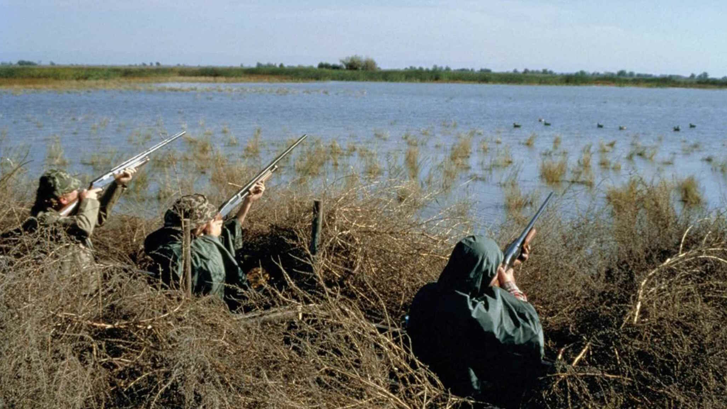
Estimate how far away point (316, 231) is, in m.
5.383
